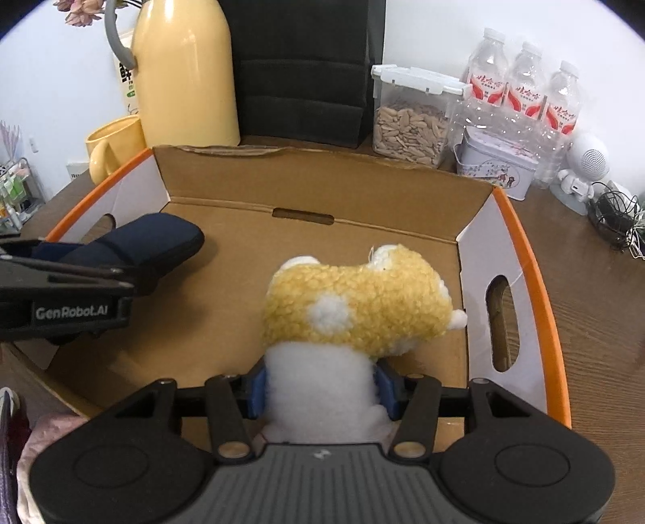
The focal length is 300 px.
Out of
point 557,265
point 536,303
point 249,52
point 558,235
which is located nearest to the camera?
point 536,303

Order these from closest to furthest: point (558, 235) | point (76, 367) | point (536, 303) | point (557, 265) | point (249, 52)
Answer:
1. point (536, 303)
2. point (76, 367)
3. point (557, 265)
4. point (558, 235)
5. point (249, 52)

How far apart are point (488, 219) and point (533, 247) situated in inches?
4.87

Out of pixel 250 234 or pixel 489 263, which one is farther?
pixel 250 234

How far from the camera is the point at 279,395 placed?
0.351 ft

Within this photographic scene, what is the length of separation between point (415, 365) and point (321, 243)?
0.129 m

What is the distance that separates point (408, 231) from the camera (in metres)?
0.265

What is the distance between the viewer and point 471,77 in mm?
310

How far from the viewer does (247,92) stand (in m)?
0.381

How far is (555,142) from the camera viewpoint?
31.1 cm

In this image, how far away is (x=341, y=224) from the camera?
27.1cm

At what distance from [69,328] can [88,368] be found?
111 millimetres

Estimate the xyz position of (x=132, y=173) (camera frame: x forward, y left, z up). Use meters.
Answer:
(0.227, 0.182, 0.112)

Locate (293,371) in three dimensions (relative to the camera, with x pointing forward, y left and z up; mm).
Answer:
(112, 12, -31)

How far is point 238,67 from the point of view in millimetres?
353

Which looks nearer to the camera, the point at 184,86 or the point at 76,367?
the point at 76,367

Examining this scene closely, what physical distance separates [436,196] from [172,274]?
22.9 cm

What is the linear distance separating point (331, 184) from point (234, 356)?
6.30 inches

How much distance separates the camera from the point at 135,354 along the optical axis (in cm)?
17.8

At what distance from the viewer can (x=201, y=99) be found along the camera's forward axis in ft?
0.969

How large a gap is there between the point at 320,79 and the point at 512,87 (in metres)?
0.280

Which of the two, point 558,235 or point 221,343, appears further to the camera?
point 558,235

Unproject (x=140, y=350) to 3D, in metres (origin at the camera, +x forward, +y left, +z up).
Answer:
(0.181, 0.129, -0.042)
